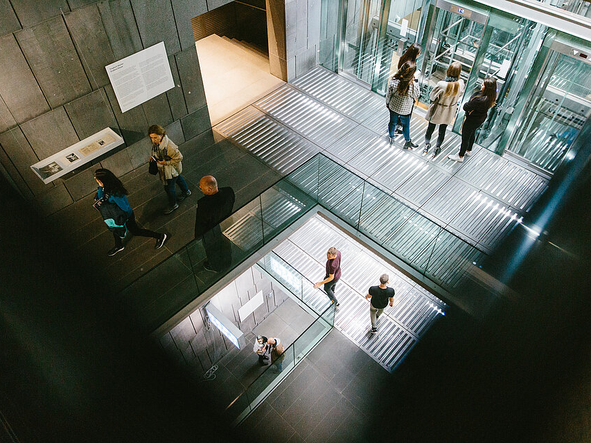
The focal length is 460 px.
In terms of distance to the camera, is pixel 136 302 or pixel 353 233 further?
pixel 353 233

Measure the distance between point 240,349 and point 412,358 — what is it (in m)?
3.33

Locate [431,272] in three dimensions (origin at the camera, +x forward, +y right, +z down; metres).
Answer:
(6.38, 1.92, 0.72)

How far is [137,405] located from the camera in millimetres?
627

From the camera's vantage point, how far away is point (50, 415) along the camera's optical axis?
0.51m

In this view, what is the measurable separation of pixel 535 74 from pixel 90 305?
7.33 metres

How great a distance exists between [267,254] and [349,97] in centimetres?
365

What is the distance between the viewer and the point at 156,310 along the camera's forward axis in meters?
5.81

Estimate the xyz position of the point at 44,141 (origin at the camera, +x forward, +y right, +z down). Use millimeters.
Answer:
(6141, -3321, -1061)

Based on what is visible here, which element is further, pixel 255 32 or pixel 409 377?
pixel 255 32

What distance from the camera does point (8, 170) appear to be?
5958 mm

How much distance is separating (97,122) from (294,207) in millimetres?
3105

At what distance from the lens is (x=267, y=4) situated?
8.18 metres

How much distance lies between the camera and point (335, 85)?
9.15m

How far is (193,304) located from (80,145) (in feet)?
8.96

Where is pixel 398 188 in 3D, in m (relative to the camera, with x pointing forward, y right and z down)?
(7.27, 1.65, -0.53)

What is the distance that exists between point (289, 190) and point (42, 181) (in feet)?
11.2

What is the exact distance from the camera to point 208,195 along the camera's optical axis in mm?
5575

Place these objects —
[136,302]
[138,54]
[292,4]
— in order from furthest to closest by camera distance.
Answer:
[292,4], [138,54], [136,302]

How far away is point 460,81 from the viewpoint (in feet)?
23.6

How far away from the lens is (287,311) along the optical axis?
10.1 metres

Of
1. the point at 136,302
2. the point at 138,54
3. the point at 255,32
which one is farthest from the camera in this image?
the point at 255,32

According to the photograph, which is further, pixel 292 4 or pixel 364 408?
pixel 292 4
